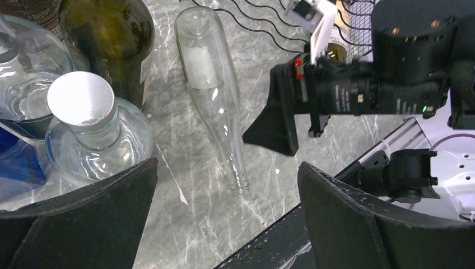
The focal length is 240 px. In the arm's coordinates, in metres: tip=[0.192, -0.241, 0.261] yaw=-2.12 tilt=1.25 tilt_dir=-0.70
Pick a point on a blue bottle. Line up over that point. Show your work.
Blue bottle: at (22, 176)
Spot straight below the gripper: (164, 195)
Error right in the picture ≈ -0.158 m
Error up in the picture ≈ 0.008 m
Picture right, in the arm's axes = (cos(yaw), sin(yaw)) = (cos(-2.12), sin(-2.12)) = (-0.522, -0.853)
Picture up, in the arm's axes = (-sin(yaw), cos(yaw)) = (0.853, -0.522)
Move = error right × picture right + error up × picture up = -0.158 × (-0.522, -0.853) + 0.008 × (0.853, -0.522) = (0.089, 0.131) m
Goal = tip + move = (0.192, -0.241) + (0.089, 0.131) = (0.281, -0.110) m
Distance to move = √(0.089² + 0.131²) = 0.158 m
Lined up already (within 0.02 m)? 0.158 ≥ 0.02, so no
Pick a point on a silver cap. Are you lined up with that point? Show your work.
Silver cap: at (81, 99)
Spot straight below the gripper: (164, 195)
Error right in the picture ≈ -0.085 m
Error up in the picture ≈ 0.029 m
Picture right, in the arm's axes = (cos(yaw), sin(yaw)) = (cos(-2.12), sin(-2.12)) = (-0.522, -0.853)
Picture up, in the arm's axes = (-sin(yaw), cos(yaw)) = (0.853, -0.522)
Move = error right × picture right + error up × picture up = -0.085 × (-0.522, -0.853) + 0.029 × (0.853, -0.522) = (0.069, 0.057) m
Goal = tip + move = (0.192, -0.241) + (0.069, 0.057) = (0.261, -0.184) m
Distance to move = √(0.069² + 0.057²) = 0.089 m
Lined up (within 0.02 m)? 0.089 ≥ 0.02, so no
